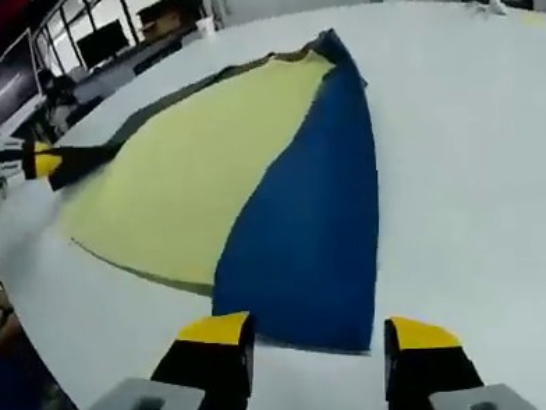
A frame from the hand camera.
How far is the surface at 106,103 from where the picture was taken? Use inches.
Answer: roughly 29.9 in
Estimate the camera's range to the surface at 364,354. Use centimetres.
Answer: roughly 12.6 cm
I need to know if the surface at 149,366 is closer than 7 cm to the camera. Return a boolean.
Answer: false
